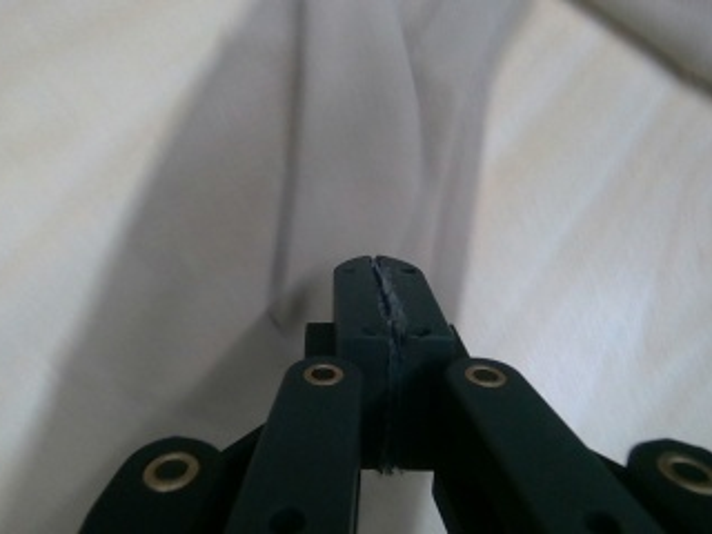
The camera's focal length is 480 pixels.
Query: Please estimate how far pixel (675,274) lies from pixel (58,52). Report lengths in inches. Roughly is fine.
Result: ~8 in
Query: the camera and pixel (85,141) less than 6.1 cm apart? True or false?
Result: false
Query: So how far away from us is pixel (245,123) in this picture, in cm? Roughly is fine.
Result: ~14 cm
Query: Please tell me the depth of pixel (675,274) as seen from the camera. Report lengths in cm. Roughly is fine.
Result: ~15 cm
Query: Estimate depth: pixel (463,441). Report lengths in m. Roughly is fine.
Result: ~0.07 m
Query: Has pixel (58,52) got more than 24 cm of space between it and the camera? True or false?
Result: false
